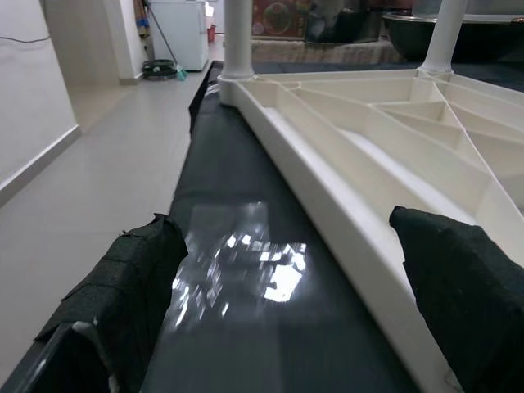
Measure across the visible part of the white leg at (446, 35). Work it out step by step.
Actual span: about 3.7 cm
Edge pixels: (433, 33), (457, 38)
Span in the image = sqrt((457 - 433)^2 + (38 - 33)^2) = 25 px
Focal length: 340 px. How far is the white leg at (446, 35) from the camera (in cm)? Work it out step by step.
Distance = focal length * actual span / span in the image = 340 * 3.7 / 25 = 50.3 cm
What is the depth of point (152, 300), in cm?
7.7
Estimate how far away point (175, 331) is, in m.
0.155
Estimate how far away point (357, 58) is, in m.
1.087
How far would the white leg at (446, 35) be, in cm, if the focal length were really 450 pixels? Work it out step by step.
Distance = focal length * actual span / span in the image = 450 * 3.7 / 25 = 66.6 cm
